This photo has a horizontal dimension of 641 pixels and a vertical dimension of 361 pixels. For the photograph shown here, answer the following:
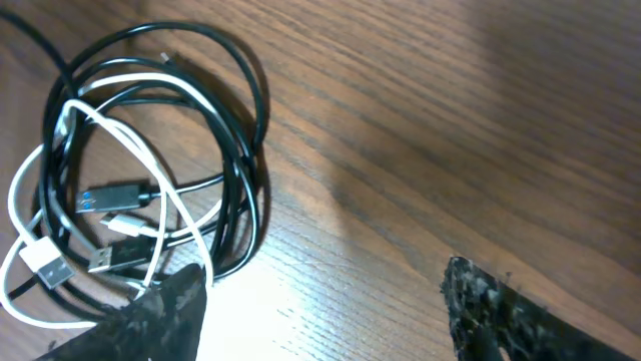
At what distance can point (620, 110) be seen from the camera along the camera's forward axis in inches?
6.39

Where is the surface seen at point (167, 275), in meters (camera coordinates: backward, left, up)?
(-0.181, 0.084, -0.054)

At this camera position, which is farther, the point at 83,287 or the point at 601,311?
the point at 83,287

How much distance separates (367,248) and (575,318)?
4.21 inches

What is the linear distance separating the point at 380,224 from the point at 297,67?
0.097 metres

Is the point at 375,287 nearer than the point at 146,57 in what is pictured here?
Yes

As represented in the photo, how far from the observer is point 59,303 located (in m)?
0.183

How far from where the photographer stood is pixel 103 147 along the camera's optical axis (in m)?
0.190

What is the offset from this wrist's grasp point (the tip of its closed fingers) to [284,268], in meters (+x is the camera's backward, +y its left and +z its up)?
(-0.080, 0.017, -0.013)

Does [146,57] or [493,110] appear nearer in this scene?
[493,110]

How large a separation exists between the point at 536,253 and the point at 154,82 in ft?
0.734

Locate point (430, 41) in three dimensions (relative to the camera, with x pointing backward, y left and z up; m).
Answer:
(-0.174, -0.061, 0.074)

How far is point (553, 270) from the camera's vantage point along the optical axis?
0.528ft

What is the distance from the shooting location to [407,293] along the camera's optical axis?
167 millimetres

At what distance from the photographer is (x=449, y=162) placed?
0.556 ft

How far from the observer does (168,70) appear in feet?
0.588

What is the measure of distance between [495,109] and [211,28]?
16.3 cm

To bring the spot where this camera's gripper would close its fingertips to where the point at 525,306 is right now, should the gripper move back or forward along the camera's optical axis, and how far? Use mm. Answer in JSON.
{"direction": "back", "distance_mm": 27}

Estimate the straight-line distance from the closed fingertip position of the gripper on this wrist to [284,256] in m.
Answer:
0.082

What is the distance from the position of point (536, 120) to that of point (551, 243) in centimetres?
6.3

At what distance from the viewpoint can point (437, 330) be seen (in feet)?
0.541

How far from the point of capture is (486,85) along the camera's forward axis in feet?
0.557

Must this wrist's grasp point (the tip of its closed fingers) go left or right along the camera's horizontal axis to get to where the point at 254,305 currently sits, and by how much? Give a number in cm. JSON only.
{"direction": "left", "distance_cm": 3.4}

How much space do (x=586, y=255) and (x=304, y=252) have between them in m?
0.141

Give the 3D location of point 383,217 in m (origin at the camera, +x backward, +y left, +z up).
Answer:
(-0.171, -0.034, -0.020)
